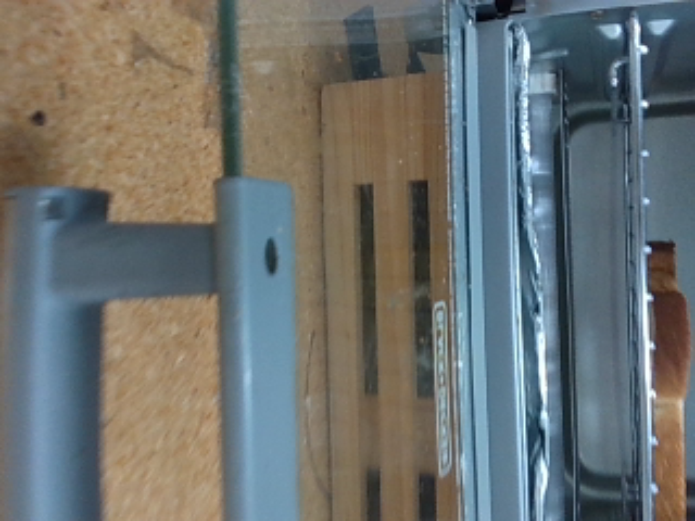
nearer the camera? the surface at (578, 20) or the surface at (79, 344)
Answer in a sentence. The nearer to the camera, of the surface at (578, 20) and the surface at (79, 344), is the surface at (79, 344).
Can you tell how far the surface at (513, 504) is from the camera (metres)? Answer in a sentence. Looking through the camera, the surface at (513, 504) is about 0.269 m away.
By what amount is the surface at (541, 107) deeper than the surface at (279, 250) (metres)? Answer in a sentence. The extra depth of the surface at (541, 107) over the surface at (279, 250) is 0.248 m.
